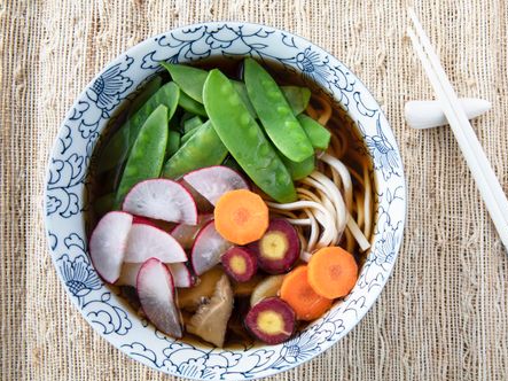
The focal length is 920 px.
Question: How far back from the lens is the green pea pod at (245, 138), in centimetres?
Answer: That's 48.4 centimetres.

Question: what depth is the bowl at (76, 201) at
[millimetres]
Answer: I'd say 471 millimetres.

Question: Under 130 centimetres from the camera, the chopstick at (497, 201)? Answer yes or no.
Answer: Yes.

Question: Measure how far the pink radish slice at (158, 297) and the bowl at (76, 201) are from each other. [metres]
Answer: Estimated: 0.066 metres.

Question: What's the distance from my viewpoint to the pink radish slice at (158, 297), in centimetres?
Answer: Roughly 48.2 centimetres from the viewpoint.

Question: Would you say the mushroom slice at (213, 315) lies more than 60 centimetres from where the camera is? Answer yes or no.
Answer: No.

